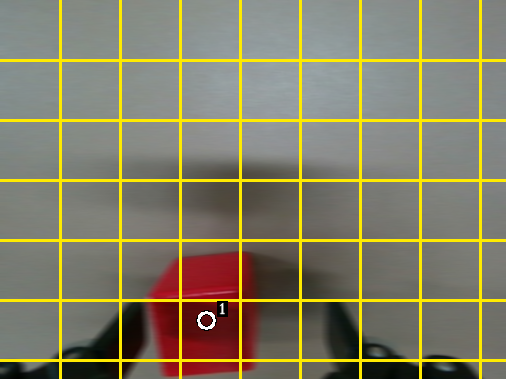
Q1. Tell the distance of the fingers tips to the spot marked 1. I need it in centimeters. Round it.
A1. 2

